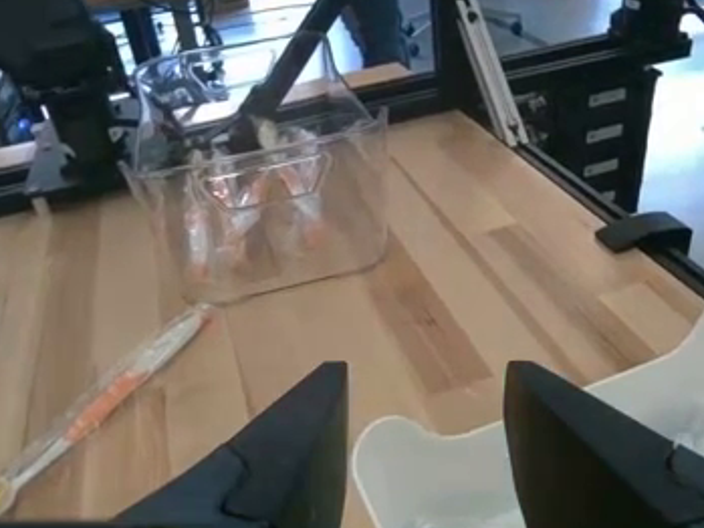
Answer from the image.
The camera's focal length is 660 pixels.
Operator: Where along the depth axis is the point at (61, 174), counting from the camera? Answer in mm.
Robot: Its depth is about 612 millimeters.
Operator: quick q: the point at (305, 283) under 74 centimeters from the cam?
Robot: yep
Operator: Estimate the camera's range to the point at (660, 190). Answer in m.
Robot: Approximately 2.093 meters.
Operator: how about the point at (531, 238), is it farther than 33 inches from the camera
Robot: nope
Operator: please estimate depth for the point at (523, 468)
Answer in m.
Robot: About 0.093 meters.
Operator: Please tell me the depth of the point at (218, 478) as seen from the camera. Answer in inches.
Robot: Around 2.6 inches.
